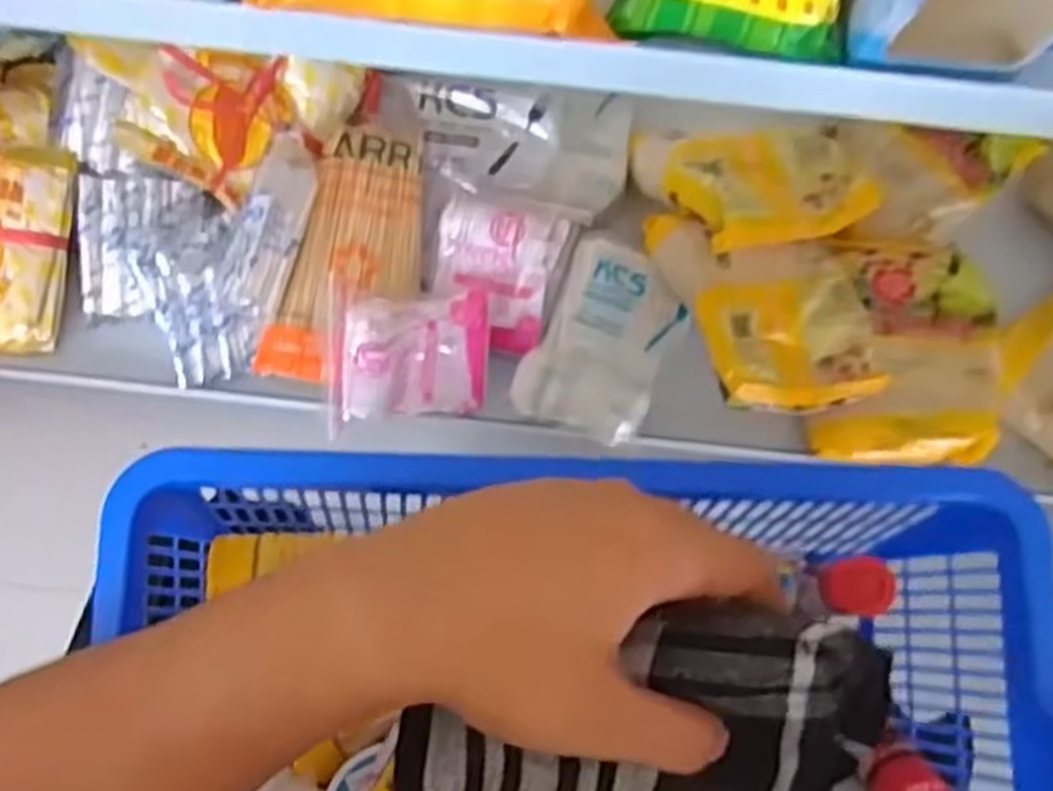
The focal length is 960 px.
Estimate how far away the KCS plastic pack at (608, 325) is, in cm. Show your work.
Edges: (640, 251), (559, 428)
Real span ≈ 16.0 cm
Span in the image = sqrt((640 - 559)^2 + (428 - 251)^2) = 195 px
Depth = focal length * real span / span in the image = 960 * 16.0 / 195 = 78.8 cm
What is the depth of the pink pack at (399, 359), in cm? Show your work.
Edges: (331, 359), (488, 359)
Real span ≈ 12.6 cm
Span in the image = 488 - 331 = 157 px
Depth = focal length * real span / span in the image = 960 * 12.6 / 157 = 77.0 cm
